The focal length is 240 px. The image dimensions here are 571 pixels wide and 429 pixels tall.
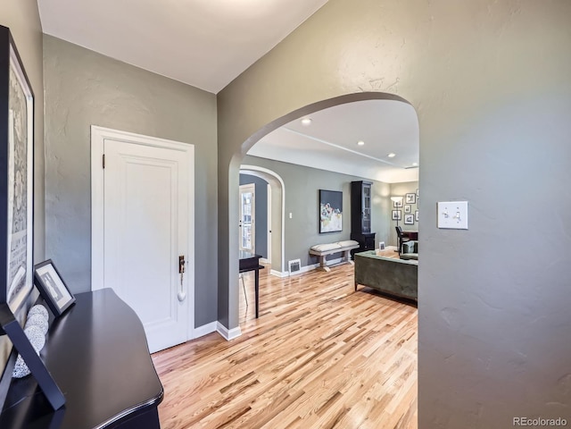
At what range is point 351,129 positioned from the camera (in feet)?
12.8

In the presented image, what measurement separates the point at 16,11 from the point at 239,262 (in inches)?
95.9

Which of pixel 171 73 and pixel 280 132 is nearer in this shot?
pixel 171 73

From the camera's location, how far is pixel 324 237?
6.14 meters

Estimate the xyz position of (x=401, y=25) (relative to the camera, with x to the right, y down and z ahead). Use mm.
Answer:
(589, -955, 1221)

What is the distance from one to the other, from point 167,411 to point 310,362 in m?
1.16

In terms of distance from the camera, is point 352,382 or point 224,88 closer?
point 352,382

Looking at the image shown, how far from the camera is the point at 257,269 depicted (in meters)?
3.12

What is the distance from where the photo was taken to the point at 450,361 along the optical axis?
1073 millimetres

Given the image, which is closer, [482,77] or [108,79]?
[482,77]

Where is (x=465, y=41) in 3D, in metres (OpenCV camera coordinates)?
(0.77, -0.74, 1.03)

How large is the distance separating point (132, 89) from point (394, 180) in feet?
27.0

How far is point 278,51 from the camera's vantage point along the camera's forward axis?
1.96 m

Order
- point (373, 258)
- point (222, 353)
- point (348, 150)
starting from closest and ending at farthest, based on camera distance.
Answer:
point (222, 353) → point (373, 258) → point (348, 150)

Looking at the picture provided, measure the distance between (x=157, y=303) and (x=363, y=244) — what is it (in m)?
5.52

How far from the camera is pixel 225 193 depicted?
2.61 metres

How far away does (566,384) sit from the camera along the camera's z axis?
83 cm

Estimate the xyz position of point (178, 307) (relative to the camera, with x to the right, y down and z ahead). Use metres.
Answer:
(-1.09, 0.96, 2.47)

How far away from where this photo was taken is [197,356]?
229 centimetres

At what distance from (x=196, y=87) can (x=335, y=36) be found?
1.66m

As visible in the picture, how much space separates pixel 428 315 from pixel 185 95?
2782mm

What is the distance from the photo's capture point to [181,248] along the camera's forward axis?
2.47 metres

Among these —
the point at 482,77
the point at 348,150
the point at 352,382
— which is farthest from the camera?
the point at 348,150
